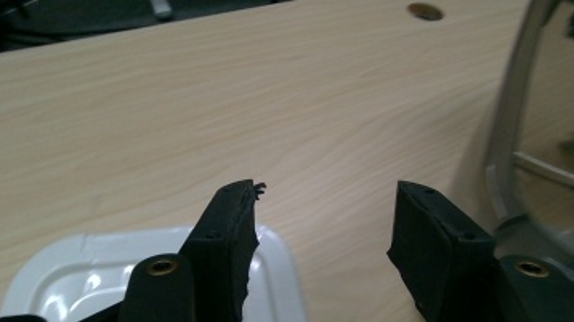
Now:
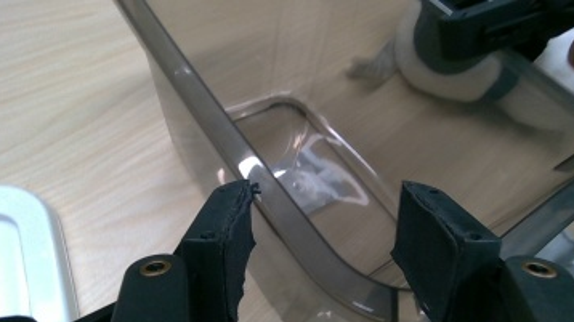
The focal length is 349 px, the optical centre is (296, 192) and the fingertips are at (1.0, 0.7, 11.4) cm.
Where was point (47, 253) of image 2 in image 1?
[293, 299]
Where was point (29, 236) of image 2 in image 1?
[277, 278]
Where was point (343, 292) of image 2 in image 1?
out of view
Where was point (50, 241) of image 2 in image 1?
[294, 285]
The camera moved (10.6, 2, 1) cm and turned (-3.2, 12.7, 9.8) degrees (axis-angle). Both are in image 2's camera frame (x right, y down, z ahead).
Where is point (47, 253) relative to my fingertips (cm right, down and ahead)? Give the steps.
Match in image 1: (293, 299)
Lens distortion: small
Corrected for the turn = (293, 299) rotated by (3.2, -12.7, -9.8) degrees = (232, 286)
Shift in x = 232 - 47 = 185 px
Pixels from centre = 232 - 296 = -64 px
Depth = (focal length × move right - pixels from centre × move ahead) / shift = (349 × 10.6 - (-64) × 1) / 185 = (3699.4 - (-64)) / 185 = 3763.4 / 185 = 20.3 cm
Right of the camera ≈ -14.7 cm
Down from the camera ≈ 3.6 cm
Offset = (right, down, depth) - fingertips = (-14.7, 3.6, 20.3) - (1.0, 0.7, 11.4) = (-15.7, 2.9, 8.9) cm
Between the fingers? no
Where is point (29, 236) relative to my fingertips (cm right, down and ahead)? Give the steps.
Match in image 1: (277, 278)
Lens distortion: small
Corrected for the turn = (277, 278) rotated by (3.2, -12.7, -9.8) degrees = (212, 269)
Shift in x = 212 - 29 = 183 px
Pixels from centre = 212 - 296 = -84 px
Depth = (focal length × move right - pixels from centre × move ahead) / shift = (349 × 10.6 - (-84) × 1) / 183 = (3699.4 - (-84)) / 183 = 3783.4 / 183 = 20.7 cm
Right of the camera ≈ -16.0 cm
Down from the camera ≈ 2.6 cm
Offset = (right, down, depth) - fingertips = (-16.0, 2.6, 20.7) - (1.0, 0.7, 11.4) = (-17.0, 1.9, 9.3) cm
Between the fingers? no
